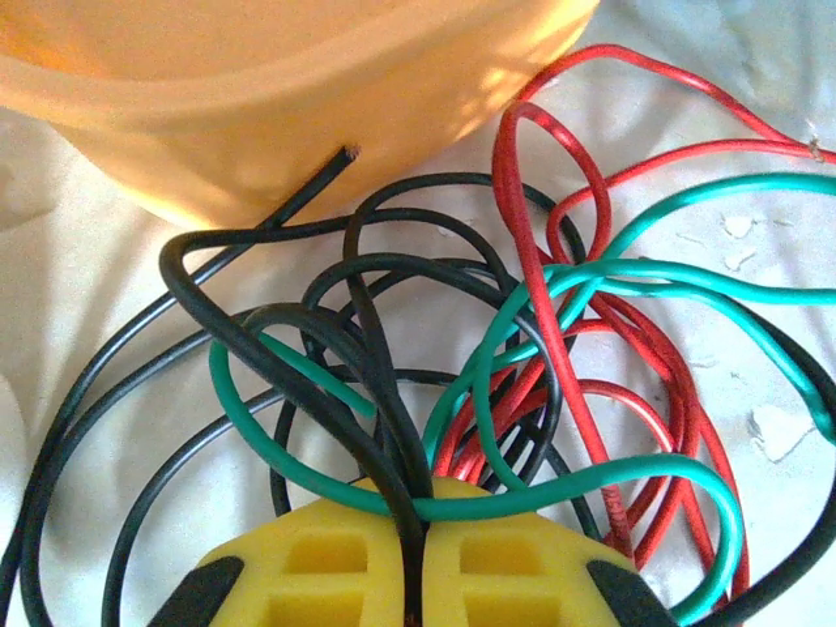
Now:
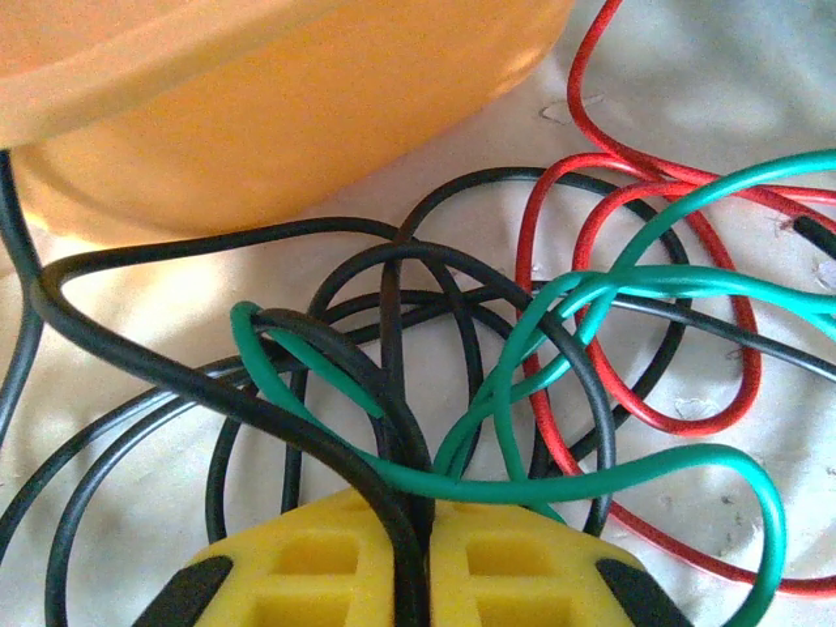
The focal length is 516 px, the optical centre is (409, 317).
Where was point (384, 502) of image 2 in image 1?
on the gripper
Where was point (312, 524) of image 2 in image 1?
on the gripper
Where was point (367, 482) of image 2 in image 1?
on the gripper
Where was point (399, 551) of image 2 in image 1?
on the gripper
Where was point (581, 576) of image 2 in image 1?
on the gripper
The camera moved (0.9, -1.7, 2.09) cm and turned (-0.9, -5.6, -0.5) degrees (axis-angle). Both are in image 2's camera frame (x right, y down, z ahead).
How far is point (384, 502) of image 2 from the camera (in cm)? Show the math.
Match in image 1: it moves with the camera, so can't triangulate
Depth by eye ≈ 6.0 cm
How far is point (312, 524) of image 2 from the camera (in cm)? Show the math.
Match in image 1: it moves with the camera, so can't triangulate
Depth by eye ≈ 7.2 cm
